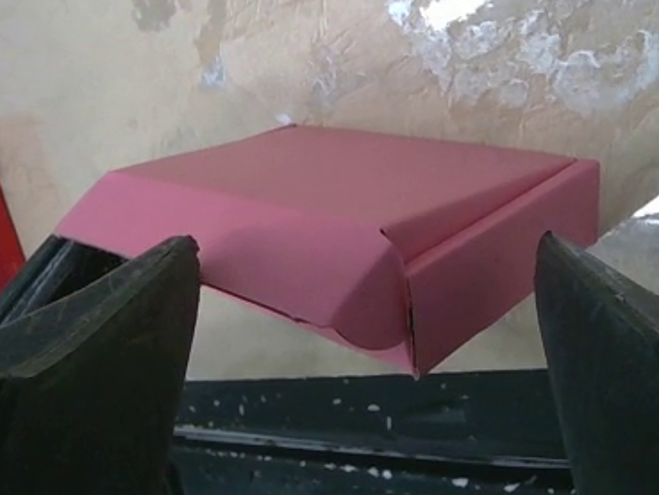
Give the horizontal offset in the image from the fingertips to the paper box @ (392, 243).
0.005 metres right.

